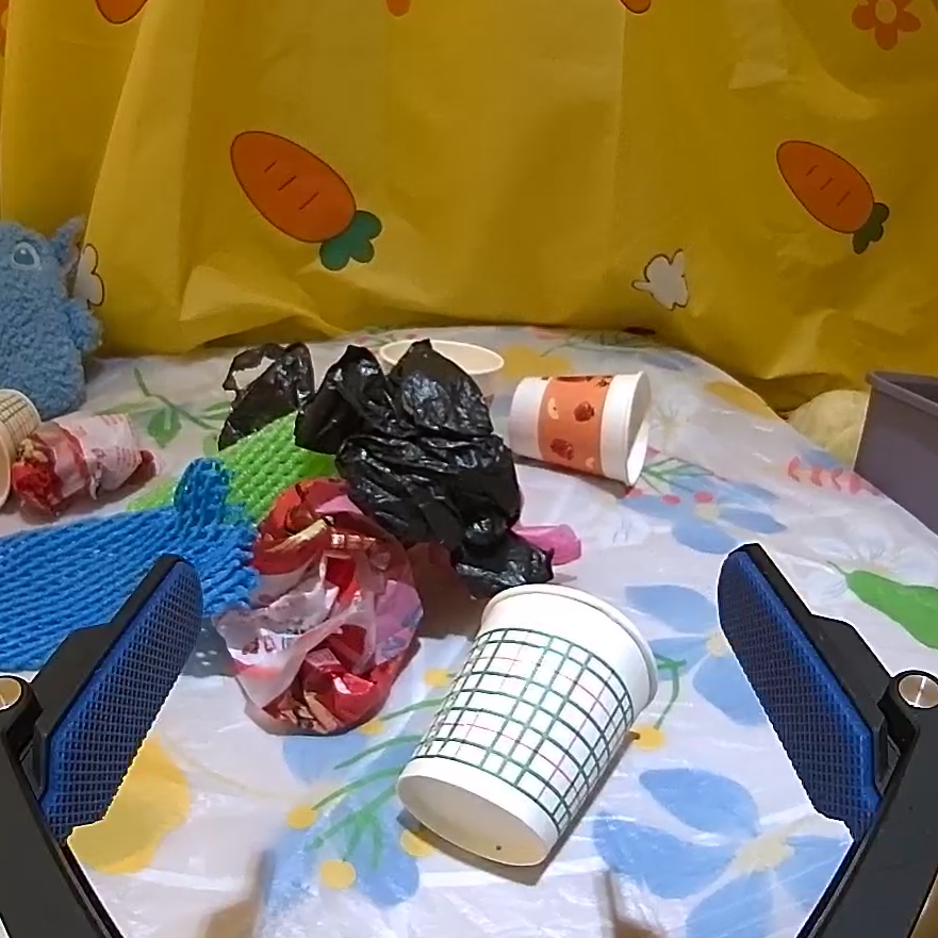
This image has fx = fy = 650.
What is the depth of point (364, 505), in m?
0.241
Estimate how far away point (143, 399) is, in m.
0.462
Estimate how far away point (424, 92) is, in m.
0.524
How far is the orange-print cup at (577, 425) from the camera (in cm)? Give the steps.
Actual span: about 6.1 cm
Opposite edges: (573, 472), (582, 375)
Apparent span = sqrt((582 - 573)^2 + (472 - 375)^2) = 97 px
Distance from the camera = focal length * actual span / apparent span = 650 * 6.1 / 97 = 40.9 cm
